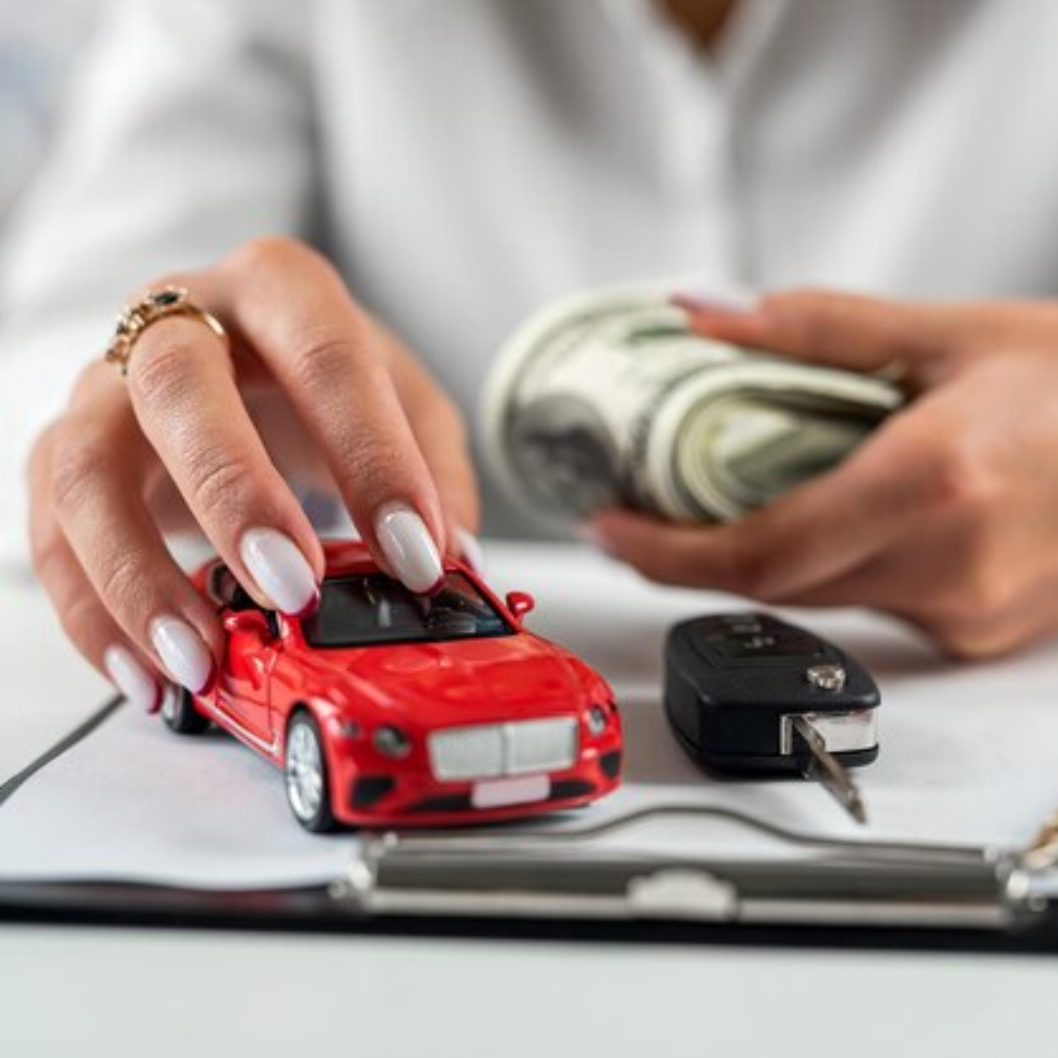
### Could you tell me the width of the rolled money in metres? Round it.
0.04

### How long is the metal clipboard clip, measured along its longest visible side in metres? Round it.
0.10

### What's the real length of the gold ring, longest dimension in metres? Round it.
0.02

